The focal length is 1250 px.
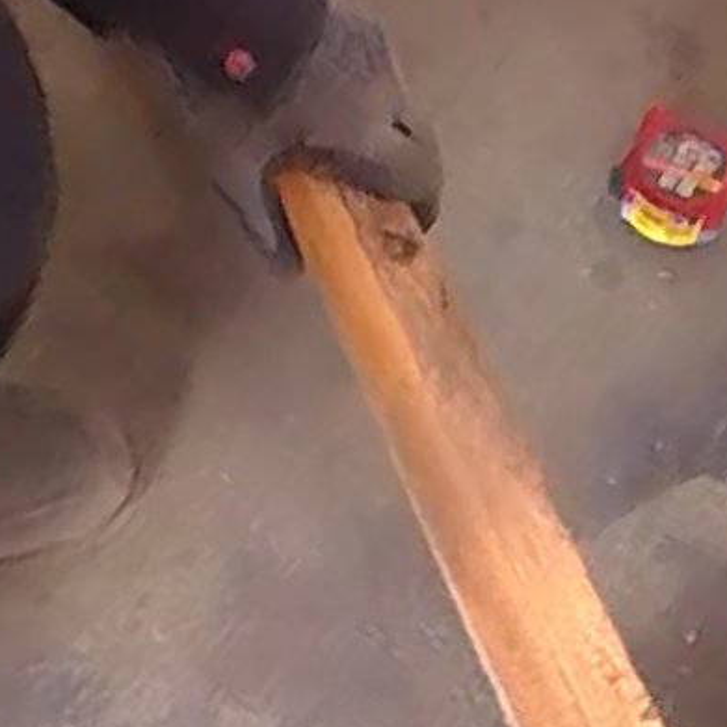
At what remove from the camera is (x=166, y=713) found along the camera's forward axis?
2.025 feet

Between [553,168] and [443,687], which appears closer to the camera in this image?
[443,687]

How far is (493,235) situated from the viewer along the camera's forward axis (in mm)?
677

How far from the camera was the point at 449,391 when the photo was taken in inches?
21.24

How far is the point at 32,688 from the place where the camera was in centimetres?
62.6

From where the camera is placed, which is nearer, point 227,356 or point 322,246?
point 322,246

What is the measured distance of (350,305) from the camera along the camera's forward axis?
56.3cm

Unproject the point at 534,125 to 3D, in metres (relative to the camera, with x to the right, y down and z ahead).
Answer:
(0.098, -0.135, 0.710)

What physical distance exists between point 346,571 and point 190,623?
8.4cm

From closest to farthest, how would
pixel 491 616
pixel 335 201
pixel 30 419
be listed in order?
1. pixel 491 616
2. pixel 335 201
3. pixel 30 419

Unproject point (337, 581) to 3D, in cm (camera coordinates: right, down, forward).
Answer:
(-1.3, 11.2, 63.8)

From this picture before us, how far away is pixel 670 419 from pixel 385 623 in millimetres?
184

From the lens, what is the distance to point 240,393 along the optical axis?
677mm

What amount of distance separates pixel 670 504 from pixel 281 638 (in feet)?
0.696

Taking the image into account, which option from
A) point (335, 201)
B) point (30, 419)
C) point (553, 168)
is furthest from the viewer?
point (553, 168)

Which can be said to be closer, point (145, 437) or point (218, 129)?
point (218, 129)

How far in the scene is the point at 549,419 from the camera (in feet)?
2.154

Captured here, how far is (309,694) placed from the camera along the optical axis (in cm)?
61.8

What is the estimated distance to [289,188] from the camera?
571 mm

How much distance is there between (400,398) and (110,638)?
0.208 meters

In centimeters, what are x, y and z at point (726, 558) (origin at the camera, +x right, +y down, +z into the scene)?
(18.6, 10.0, 63.0)

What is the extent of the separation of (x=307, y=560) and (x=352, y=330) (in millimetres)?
146

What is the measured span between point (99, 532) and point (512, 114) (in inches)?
12.80
